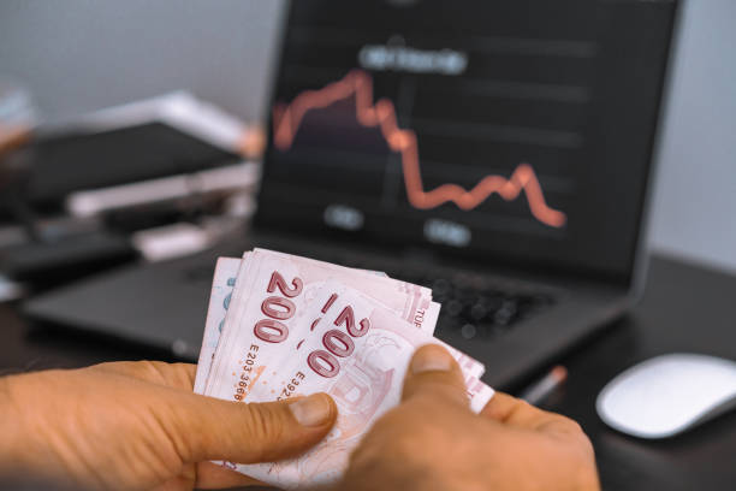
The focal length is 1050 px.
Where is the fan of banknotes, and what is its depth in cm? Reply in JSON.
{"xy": [318, 348], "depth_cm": 44.6}
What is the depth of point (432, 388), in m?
0.413
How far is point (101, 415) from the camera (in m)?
0.439
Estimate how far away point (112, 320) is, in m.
0.645
